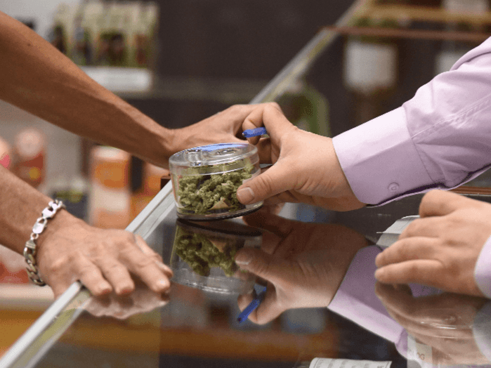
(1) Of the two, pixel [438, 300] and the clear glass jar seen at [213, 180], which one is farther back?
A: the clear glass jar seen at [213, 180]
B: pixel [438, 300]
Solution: A
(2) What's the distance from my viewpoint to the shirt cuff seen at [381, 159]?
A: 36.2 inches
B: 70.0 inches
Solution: A
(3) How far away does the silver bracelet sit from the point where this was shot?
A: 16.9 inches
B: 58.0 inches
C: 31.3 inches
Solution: C
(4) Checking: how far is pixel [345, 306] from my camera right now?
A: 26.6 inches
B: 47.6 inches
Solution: A
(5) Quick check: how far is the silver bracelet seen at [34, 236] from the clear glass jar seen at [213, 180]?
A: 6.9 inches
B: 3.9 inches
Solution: A
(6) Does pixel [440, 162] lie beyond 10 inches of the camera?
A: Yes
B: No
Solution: A
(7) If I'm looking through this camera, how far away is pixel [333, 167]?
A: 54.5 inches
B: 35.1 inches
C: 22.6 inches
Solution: B
